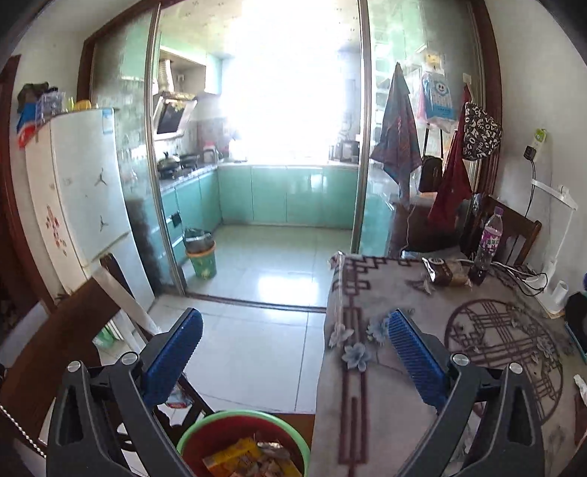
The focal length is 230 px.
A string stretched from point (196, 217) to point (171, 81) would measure 5.0 feet.
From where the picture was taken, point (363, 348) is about 1.3 feet away.
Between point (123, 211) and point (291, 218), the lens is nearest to point (123, 211).
